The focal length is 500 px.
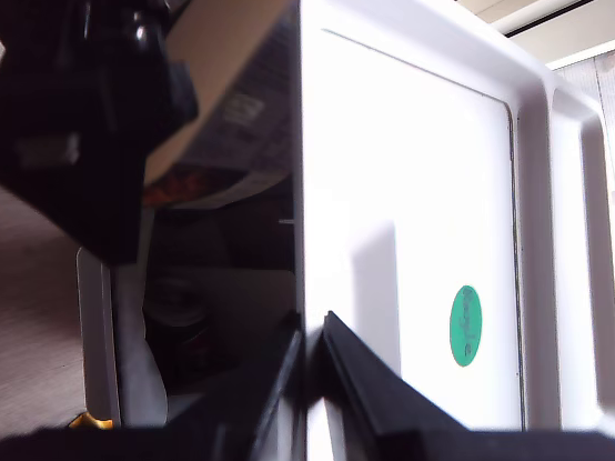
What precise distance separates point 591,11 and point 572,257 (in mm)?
332

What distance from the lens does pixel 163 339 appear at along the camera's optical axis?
0.49 m

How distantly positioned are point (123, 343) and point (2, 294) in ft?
2.15

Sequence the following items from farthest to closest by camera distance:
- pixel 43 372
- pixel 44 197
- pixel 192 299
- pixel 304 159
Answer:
1. pixel 43 372
2. pixel 192 299
3. pixel 44 197
4. pixel 304 159

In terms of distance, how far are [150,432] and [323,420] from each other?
0.07m

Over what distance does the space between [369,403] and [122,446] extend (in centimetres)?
4.3

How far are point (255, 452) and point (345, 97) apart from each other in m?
0.12

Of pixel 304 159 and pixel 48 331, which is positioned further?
pixel 48 331

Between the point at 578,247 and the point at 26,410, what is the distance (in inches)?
34.29

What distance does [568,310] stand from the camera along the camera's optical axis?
0.28m

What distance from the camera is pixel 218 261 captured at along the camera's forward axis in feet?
1.71

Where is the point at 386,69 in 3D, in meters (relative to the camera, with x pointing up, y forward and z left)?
(0.058, 0.181, -0.029)

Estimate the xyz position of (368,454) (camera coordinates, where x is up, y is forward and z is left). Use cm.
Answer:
(-3.5, 7.9, -0.9)

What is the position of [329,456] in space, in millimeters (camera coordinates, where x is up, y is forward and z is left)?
(-54, 123, -5)

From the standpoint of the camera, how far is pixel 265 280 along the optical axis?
0.49 metres

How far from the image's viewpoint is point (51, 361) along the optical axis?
853mm

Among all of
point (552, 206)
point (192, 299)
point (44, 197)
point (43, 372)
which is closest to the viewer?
point (44, 197)

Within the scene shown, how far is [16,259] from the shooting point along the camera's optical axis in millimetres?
829

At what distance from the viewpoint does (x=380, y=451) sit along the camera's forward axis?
71 mm

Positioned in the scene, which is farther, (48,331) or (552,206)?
(48,331)

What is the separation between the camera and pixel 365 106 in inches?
6.81

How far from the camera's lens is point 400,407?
0.08 meters

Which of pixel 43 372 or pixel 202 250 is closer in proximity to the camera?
pixel 202 250
